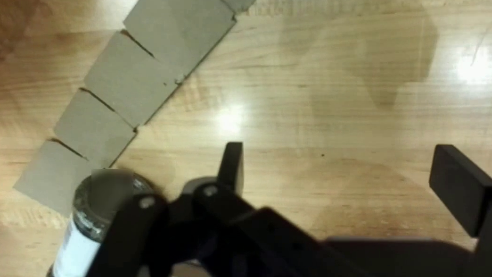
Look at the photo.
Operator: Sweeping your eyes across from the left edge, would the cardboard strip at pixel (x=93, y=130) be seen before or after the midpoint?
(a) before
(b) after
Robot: a
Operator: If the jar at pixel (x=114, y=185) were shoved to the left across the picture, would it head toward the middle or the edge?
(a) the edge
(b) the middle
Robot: a
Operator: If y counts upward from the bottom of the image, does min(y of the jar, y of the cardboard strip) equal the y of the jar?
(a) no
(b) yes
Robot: b
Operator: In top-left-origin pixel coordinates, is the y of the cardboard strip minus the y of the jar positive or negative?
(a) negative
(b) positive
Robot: a
